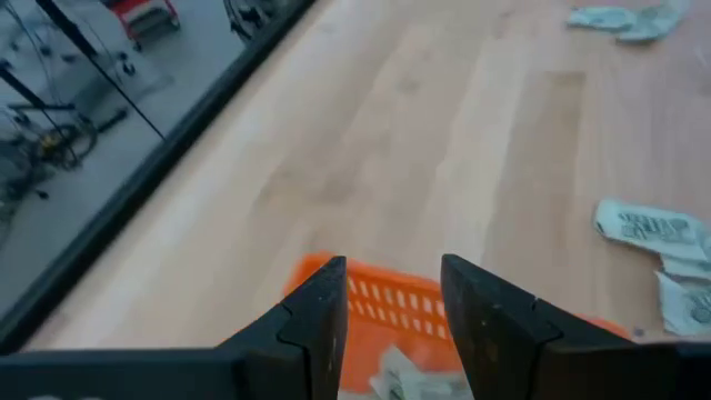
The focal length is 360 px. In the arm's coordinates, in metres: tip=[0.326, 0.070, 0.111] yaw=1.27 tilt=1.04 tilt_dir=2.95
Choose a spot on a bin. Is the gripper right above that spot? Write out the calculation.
Bin: at (413, 377)
Going straight down, the gripper lands at: (416, 363)
Error right in the image: about -0.001 m
Error up in the image: about -0.009 m
Image right, in the arm's axes = (cos(yaw), sin(yaw)) = (cos(1.27), sin(1.27)) = (0.296, 0.955)
Image up, in the arm's axes = (-sin(yaw), cos(yaw)) = (-0.955, 0.296)
Move = error right * image right + error up * image up = -0.001 * (0.296, 0.955) + (-0.009) * (-0.955, 0.296) = (0.008, -0.004) m
New position = tip + move = (0.326, 0.070) + (0.008, -0.004) = (0.334, 0.066) m
Distance to move = sqrt(0.008^2 + (-0.004)^2) = 0.009 m
Lined up (within 0.02 m)? 0.009 < 0.02, so yes
